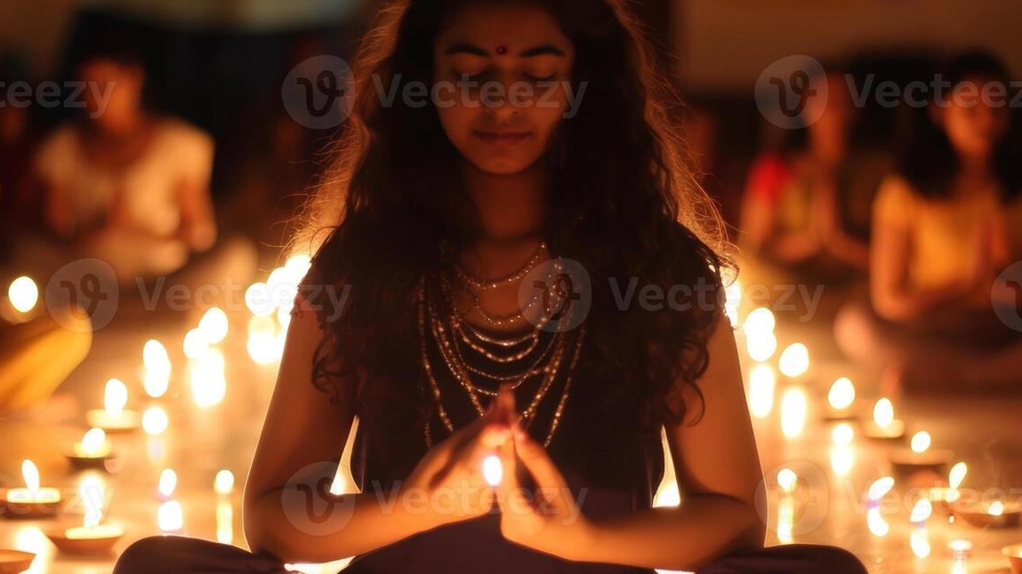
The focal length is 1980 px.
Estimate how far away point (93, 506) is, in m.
3.705
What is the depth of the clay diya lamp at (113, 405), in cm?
532.4
